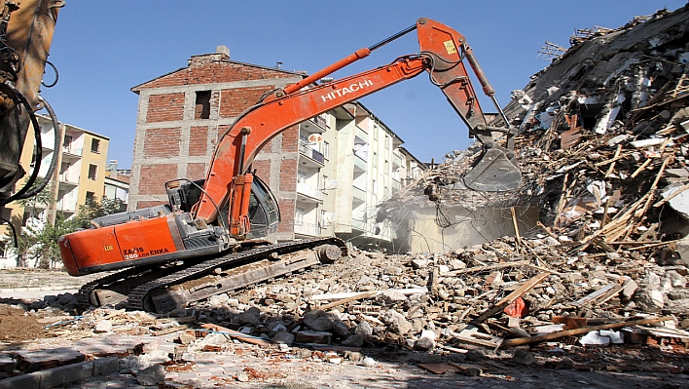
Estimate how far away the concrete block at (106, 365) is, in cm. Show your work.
Edges: (93, 366), (118, 366)
Physical span ~ 21.0 cm
Apparent span = 118 - 93 = 25 px
Focal length ~ 540 px
Depth = focal length * physical span / apparent span = 540 * 21.0 / 25 = 453.6 cm
